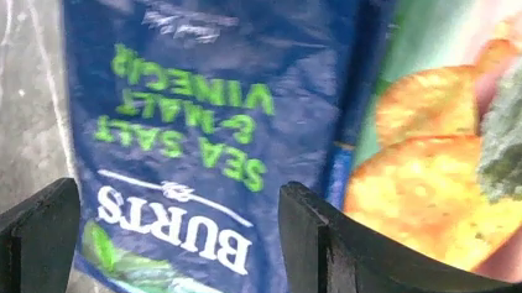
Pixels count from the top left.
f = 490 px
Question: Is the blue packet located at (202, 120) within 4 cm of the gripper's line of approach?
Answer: Yep

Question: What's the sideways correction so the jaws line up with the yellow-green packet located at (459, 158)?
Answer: With respect to the gripper tips, the lateral displacement of the yellow-green packet located at (459, 158) is 9.2 cm to the right.

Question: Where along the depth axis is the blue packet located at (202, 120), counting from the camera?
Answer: In this image, the depth of the blue packet located at (202, 120) is roughly 19.6 cm.

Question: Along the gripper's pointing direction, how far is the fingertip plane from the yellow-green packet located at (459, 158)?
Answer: In the pointing direction, the distance still to close between the jaws and the yellow-green packet located at (459, 158) is 1.5 cm.

